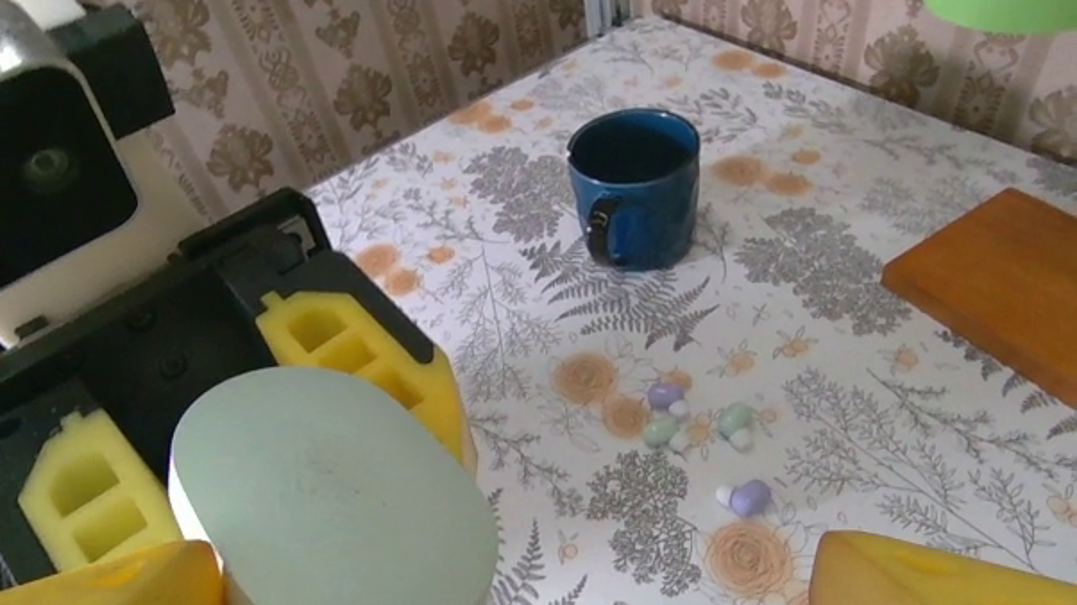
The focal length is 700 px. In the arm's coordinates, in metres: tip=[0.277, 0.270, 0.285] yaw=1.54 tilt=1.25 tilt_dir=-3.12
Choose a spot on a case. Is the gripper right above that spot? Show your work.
Case: pixel (335, 539)
Going straight down, the gripper lands: below the image
Error right in the image: about -0.027 m
Error up in the image: about 0.007 m
Image right, in the arm's axes = (cos(yaw), sin(yaw)) = (cos(1.54), sin(1.54)) = (0.031, 1.000)
Image up, in the arm's axes = (-sin(yaw), cos(yaw)) = (-1.000, 0.031)
Move = error right * image right + error up * image up = -0.027 * (0.031, 1.000) + 0.007 * (-1.000, 0.031) = (-0.008, -0.027) m
Target = tip + move = (0.277, 0.270) + (-0.008, -0.027) = (0.269, 0.243) m
Distance to move = sqrt((-0.008)^2 + (-0.027)^2) = 0.028 m
Lined up (within 0.02 m)? 0.028 >= 0.02, so no
